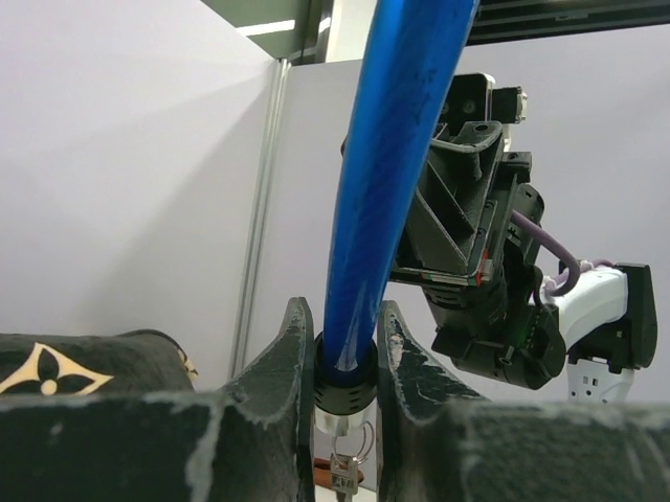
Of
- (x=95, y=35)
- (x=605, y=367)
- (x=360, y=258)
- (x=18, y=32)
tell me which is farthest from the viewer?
(x=95, y=35)

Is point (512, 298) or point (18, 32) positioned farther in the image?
point (18, 32)

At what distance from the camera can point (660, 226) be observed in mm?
768

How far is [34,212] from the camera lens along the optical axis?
725mm

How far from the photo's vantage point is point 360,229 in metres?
0.081

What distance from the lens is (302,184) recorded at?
1.121 meters

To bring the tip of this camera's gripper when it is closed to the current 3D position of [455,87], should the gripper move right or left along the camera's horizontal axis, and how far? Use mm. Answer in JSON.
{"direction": "right", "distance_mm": 75}

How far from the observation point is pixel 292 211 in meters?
1.126

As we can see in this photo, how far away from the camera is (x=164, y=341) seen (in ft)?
2.741

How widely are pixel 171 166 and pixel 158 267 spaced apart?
0.672 ft

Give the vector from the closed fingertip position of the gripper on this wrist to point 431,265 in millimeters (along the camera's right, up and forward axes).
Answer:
(42, 12, 71)

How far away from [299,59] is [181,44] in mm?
708

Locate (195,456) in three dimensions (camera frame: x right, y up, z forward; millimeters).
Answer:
(-10, -15, 33)

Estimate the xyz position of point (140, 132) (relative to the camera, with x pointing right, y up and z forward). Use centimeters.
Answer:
(-36.5, 22.4, 86.8)

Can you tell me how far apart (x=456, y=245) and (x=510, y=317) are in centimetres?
13.1

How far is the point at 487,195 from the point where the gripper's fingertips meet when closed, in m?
0.130

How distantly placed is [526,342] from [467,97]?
0.174 metres

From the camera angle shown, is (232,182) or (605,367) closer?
(605,367)

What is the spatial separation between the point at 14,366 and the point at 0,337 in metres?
0.073

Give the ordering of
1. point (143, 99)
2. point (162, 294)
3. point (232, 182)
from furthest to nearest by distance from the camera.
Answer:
point (232, 182)
point (162, 294)
point (143, 99)

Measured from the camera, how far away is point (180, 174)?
954 mm

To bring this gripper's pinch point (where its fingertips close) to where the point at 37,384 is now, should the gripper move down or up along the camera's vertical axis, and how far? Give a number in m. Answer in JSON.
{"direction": "down", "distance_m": 0.142}

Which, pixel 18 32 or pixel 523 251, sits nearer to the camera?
pixel 523 251

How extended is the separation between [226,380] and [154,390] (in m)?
0.456

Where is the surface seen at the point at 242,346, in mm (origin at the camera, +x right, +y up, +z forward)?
(-229, -238, 1136)

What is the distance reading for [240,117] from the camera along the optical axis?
108.4cm

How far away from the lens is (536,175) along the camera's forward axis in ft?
2.851
